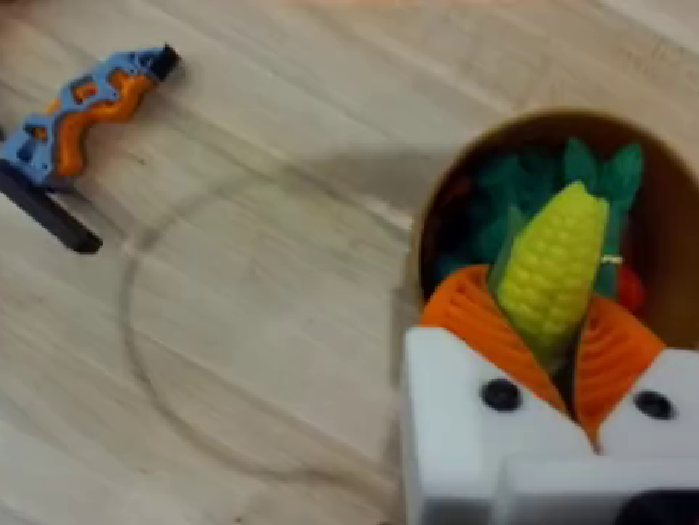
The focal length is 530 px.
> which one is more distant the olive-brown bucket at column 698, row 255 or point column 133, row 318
Point column 133, row 318, I'd say.
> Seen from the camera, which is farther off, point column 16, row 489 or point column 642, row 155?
Point column 16, row 489 is the more distant one.
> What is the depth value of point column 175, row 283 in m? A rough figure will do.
Around 0.34 m.
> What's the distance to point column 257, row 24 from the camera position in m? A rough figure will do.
Roughly 0.34 m.
